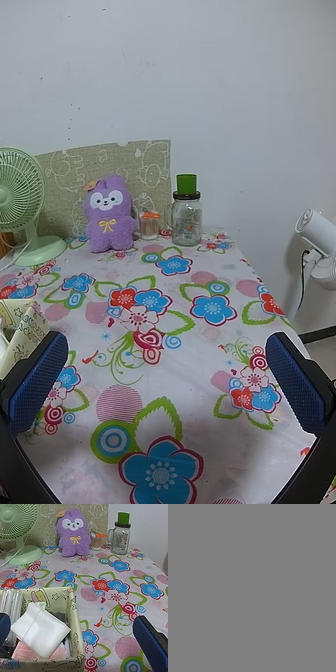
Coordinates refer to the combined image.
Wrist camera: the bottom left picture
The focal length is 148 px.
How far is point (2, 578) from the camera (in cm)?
49.5
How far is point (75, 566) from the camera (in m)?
0.553
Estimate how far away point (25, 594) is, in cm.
27.9
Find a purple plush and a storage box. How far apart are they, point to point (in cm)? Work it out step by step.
Purple plush: pixel (74, 535), depth ≈ 60.4 cm
Storage box: pixel (40, 670), depth ≈ 16.0 cm
Gap across the image ≈ 28.6 cm
Depth gap = 60.4 − 16.0 = 44.4 cm
Distance = √(gap across the image² + depth gap²) = √(28.6² + 44.4²) = 52.8 cm
